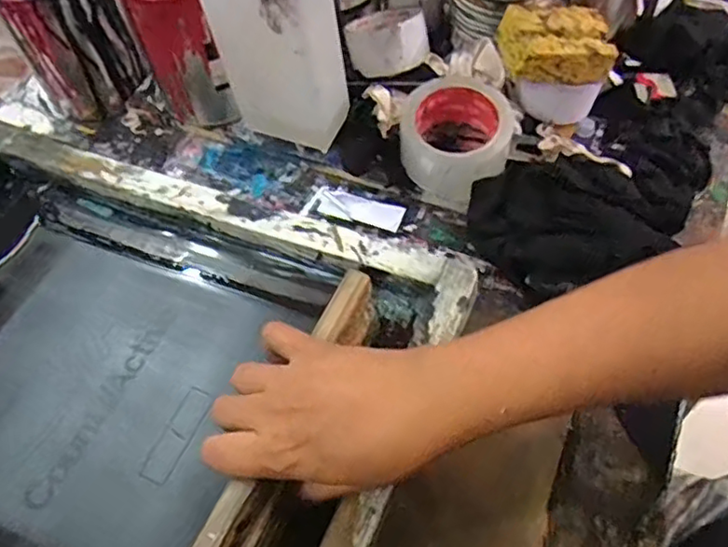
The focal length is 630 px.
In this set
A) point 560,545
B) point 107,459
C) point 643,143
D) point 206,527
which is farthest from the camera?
point 643,143

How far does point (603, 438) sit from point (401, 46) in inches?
16.20

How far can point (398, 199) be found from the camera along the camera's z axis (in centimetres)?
60.6

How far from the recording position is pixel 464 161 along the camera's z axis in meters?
0.565

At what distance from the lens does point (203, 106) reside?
64.6 centimetres

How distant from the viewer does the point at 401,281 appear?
51.0cm

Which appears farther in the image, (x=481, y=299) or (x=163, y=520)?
(x=481, y=299)

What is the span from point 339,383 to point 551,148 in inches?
13.45

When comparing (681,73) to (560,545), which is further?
(681,73)

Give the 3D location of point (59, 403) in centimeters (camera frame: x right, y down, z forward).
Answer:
(-24.2, 10.5, 51.1)

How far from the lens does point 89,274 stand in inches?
22.69

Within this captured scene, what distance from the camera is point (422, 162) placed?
578mm

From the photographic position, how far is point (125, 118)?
69.2 centimetres

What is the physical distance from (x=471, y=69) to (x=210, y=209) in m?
0.282

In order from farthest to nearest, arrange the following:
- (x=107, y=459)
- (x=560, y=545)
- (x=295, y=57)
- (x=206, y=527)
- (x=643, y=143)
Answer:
(x=643, y=143) > (x=295, y=57) > (x=107, y=459) > (x=560, y=545) > (x=206, y=527)

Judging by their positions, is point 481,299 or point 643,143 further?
point 643,143

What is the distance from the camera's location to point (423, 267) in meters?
0.507

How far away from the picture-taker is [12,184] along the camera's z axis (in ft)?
2.112

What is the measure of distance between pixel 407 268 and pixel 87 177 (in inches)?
12.52

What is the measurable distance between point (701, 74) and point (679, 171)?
0.456 ft

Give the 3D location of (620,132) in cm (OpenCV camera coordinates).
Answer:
(25.9, -14.2, 62.6)

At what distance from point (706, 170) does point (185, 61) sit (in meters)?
0.503

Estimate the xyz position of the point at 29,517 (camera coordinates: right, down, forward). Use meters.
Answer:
(-0.241, 0.177, 0.458)
